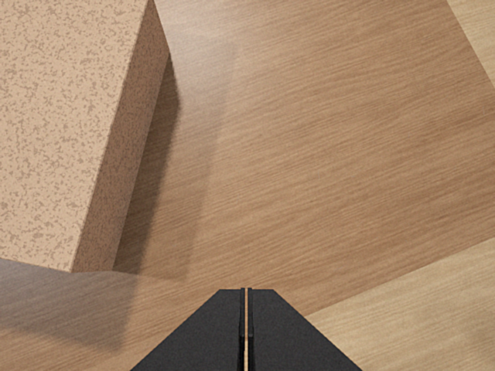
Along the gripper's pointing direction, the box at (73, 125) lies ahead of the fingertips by 14.2 centimetres.
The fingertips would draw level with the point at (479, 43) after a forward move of 26.8 centimetres.
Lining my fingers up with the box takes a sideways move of 10.9 centimetres left.
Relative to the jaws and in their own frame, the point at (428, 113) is 15.9 centimetres right, 4.1 centimetres up and 23.7 centimetres forward.
